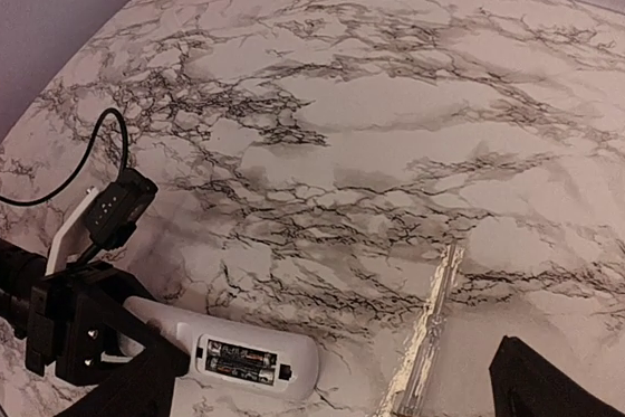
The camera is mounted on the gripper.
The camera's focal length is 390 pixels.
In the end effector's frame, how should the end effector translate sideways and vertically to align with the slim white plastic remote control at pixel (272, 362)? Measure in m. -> 0.034 left and 0.110 down
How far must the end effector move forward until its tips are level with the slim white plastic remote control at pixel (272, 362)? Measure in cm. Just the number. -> 8.1
